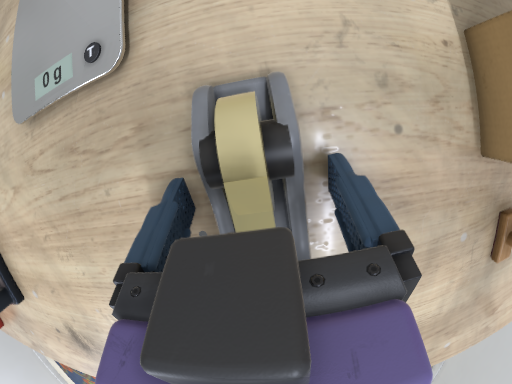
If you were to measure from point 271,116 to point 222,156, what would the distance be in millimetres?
58

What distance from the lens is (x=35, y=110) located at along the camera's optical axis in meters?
0.151

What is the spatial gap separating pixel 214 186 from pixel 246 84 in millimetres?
66

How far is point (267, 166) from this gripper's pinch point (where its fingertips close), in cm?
4.2

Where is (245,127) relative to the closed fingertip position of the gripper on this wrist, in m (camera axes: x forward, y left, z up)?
(-0.060, 0.005, 0.021)

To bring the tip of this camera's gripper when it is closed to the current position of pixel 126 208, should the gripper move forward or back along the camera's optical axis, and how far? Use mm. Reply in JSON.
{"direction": "forward", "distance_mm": 29}

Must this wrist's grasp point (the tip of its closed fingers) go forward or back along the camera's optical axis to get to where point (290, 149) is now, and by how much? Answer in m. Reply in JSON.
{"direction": "back", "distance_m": 0.045}

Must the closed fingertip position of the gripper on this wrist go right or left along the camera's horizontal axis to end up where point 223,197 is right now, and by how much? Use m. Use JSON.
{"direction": "left", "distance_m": 0.020}

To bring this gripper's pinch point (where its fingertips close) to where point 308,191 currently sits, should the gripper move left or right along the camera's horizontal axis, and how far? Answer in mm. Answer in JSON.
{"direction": "right", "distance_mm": 38}

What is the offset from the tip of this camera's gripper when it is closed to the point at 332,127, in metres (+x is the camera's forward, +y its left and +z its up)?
(0.003, -0.054, 0.040)

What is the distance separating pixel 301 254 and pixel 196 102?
4.50 inches

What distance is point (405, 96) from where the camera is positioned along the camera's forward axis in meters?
0.150

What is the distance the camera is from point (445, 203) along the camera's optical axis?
16.9 cm

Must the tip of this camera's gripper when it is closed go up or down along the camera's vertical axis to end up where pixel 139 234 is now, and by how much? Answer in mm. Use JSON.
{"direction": "down", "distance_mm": 28}

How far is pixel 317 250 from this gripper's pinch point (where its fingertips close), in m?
0.078

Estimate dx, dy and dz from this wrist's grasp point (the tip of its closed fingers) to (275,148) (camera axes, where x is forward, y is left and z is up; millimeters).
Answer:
(-45, -9, 15)

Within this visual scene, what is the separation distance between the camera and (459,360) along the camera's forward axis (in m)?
1.085

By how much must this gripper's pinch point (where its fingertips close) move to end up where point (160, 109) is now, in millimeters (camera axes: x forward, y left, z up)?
(7, 74, 57)

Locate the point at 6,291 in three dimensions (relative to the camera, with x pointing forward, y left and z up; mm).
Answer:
(222, 433, -173)

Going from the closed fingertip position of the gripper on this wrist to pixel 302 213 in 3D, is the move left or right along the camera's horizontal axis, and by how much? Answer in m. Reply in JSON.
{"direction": "right", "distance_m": 0.027}
